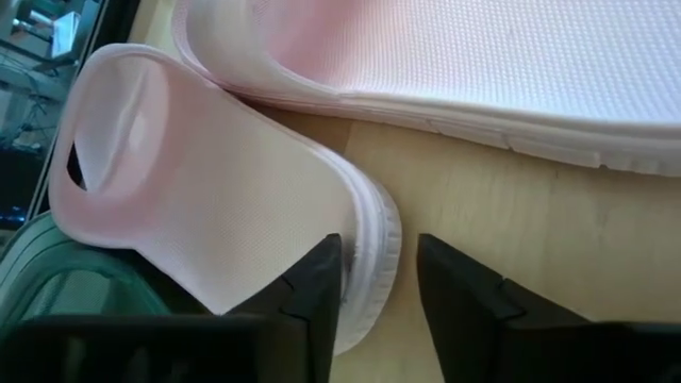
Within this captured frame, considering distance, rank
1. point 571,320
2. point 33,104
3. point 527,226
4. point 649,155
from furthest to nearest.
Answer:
1. point 33,104
2. point 527,226
3. point 649,155
4. point 571,320

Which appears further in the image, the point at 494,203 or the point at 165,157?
the point at 165,157

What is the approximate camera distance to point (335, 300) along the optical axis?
9.4 centimetres

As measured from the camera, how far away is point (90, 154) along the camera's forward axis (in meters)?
0.190

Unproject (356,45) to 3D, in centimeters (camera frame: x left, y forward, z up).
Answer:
(-0.6, 14.9, 6.5)

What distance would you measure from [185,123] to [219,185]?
0.045m

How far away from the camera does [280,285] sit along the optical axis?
0.238ft

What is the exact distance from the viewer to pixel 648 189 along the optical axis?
0.317ft

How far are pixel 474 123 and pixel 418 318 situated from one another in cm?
6.8

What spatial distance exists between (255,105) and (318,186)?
76 millimetres

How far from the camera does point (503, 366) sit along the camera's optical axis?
0.060 metres

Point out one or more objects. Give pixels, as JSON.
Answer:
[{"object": "green slide", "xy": [43, 278]}]

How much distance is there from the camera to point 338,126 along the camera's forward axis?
158 millimetres

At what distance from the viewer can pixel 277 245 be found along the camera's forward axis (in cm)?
14.4

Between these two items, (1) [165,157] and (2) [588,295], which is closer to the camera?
(2) [588,295]

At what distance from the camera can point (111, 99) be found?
7.39 inches

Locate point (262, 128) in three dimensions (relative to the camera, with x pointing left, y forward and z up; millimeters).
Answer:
(37, 156, 30)

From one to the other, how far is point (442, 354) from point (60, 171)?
199 mm
